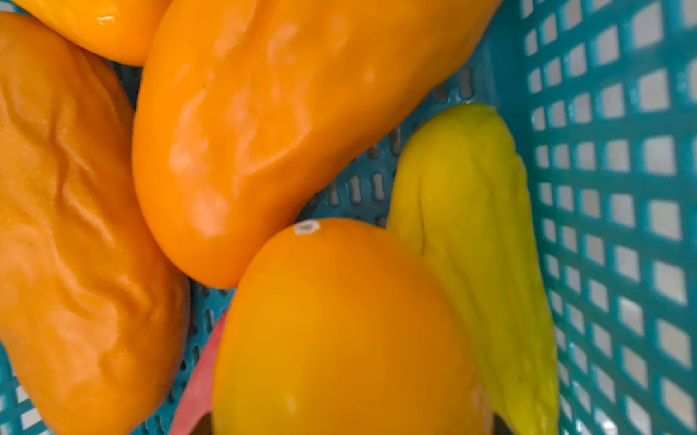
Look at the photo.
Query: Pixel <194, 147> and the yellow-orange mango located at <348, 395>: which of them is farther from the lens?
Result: I think pixel <194, 147>.
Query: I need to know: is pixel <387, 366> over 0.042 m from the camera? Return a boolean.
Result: True
